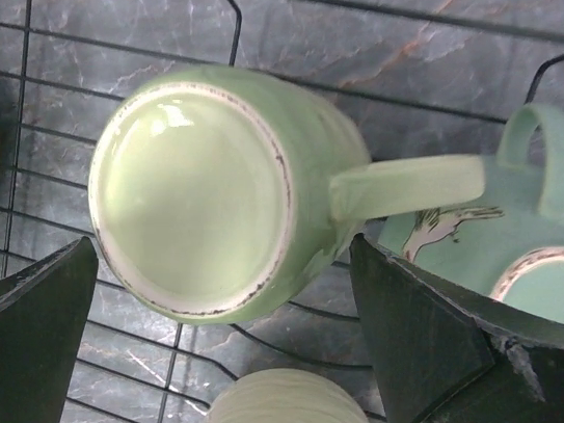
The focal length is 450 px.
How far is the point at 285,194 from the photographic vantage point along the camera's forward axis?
0.121 metres

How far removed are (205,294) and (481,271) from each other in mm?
92

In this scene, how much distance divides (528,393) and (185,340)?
228mm

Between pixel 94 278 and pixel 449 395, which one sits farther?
pixel 94 278

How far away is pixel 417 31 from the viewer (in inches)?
8.92

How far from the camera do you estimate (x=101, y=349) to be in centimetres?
27.8

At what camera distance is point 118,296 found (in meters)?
0.270

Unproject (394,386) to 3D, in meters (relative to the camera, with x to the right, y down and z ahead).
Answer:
(0.027, 0.043, 0.116)

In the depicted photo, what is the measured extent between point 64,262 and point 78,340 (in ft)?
0.087

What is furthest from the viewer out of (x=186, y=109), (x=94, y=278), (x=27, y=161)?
(x=27, y=161)

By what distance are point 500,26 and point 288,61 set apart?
10.1 cm

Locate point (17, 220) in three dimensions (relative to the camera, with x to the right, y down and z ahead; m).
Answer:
(-0.168, 0.006, 0.265)

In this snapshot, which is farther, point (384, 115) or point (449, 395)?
point (384, 115)

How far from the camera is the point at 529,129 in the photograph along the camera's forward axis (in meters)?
0.187

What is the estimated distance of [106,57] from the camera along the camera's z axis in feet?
0.805

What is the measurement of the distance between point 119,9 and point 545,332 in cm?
24.9

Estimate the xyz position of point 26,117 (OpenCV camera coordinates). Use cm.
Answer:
(-15.7, -5.7, 25.5)

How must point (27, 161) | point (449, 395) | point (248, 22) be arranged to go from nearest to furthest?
point (449, 395), point (248, 22), point (27, 161)

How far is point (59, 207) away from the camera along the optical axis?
10.39 inches

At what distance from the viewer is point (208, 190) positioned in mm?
126

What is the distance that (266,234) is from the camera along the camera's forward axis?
124 millimetres

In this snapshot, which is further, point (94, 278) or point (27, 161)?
point (27, 161)

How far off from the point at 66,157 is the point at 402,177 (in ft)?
0.668
